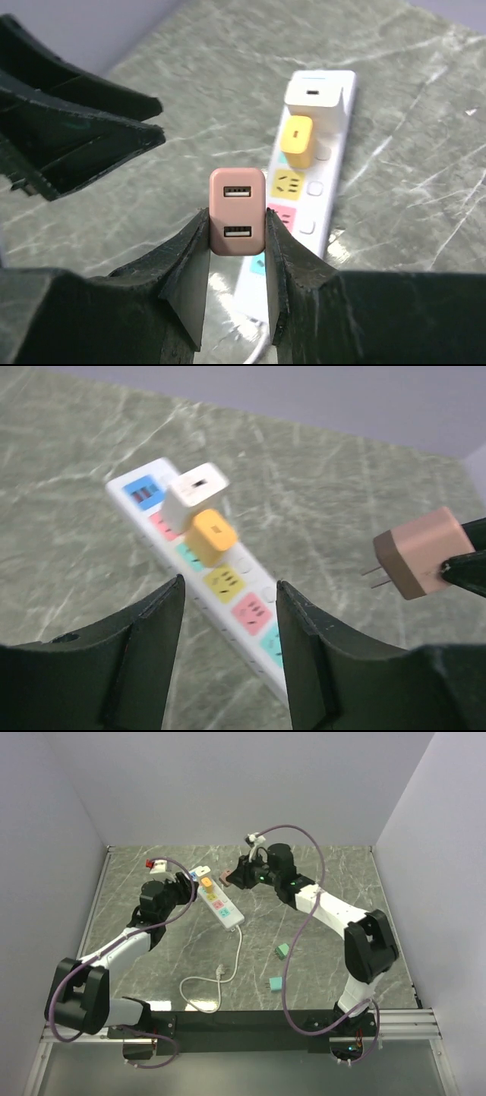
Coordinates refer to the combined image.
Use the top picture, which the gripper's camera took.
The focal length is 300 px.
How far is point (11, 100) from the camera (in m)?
0.163
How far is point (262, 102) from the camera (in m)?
0.423
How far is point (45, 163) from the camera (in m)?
0.188
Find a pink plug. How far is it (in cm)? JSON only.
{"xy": [237, 211], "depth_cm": 13.3}
